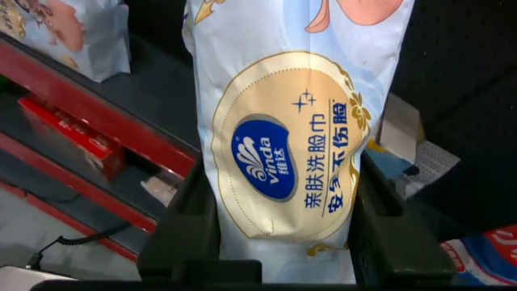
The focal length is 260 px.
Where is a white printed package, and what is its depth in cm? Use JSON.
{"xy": [74, 29], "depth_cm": 27.6}
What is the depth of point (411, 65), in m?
0.442
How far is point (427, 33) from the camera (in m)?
0.400
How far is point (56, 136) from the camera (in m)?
0.619
